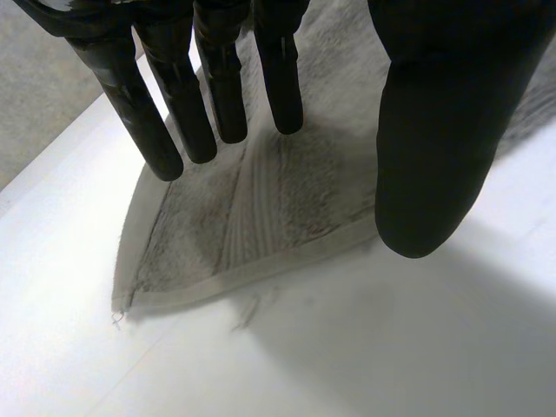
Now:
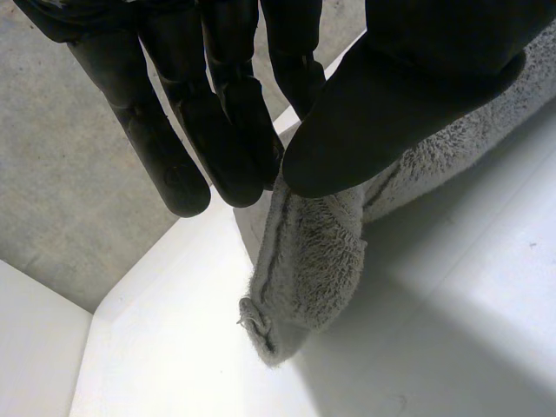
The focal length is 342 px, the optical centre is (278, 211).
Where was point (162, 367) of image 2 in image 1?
[53, 254]
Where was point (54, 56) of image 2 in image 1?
out of view
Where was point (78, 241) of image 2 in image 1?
out of view
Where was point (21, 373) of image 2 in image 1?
out of view
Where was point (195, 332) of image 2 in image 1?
[93, 214]
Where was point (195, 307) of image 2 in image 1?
[94, 191]
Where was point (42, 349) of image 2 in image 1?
out of view
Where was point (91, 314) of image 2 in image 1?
out of view
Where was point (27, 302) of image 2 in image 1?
out of view
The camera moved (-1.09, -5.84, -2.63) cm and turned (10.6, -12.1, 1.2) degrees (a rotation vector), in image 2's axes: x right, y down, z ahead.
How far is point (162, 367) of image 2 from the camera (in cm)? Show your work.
In image 1: (53, 254)
Lens distortion: small
With the camera's turn undone = (53, 254) rotated by (-10.6, 12.1, -1.2) degrees = (140, 316)
Disparity in y = 316 - 367 = -51 px
Pixels from centre = 316 - 211 = 105 px
Depth = (focal length * move down - pixels from centre * move ahead) / disparity = (342 * (-5.84) - 105 * (-2.63)) / (-51) = (-1997.28 - (-276.15)) / (-51) = -1721.13 / (-51) = 33.7 cm
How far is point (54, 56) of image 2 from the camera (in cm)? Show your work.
In image 1: out of view, so can't triangulate
Depth by eye ≈ 53.8 cm
